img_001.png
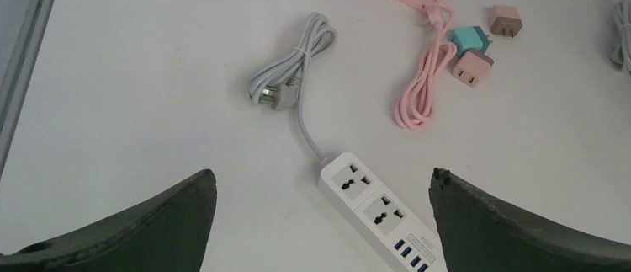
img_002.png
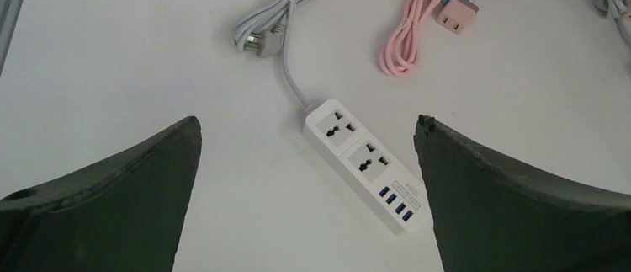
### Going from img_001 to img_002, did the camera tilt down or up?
Down.

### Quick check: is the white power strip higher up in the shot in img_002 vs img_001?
Yes.

